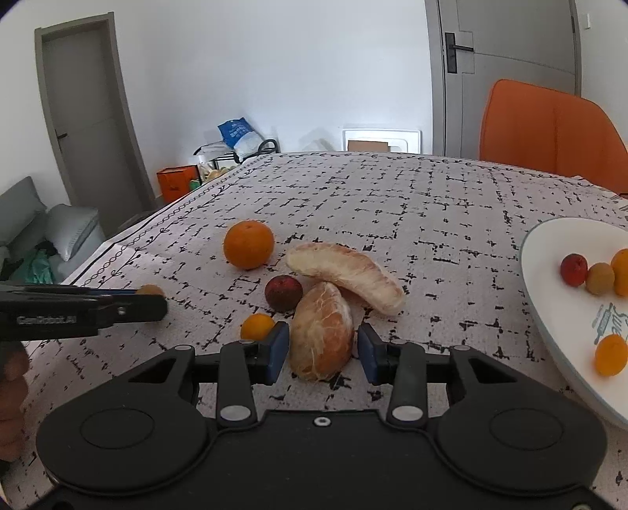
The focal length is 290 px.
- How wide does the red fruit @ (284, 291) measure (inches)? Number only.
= 1.0
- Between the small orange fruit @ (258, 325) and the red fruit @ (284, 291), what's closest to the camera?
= small orange fruit
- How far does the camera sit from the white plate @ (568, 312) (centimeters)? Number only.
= 14.7
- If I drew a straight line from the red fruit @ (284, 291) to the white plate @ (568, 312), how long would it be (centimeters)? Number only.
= 20.0
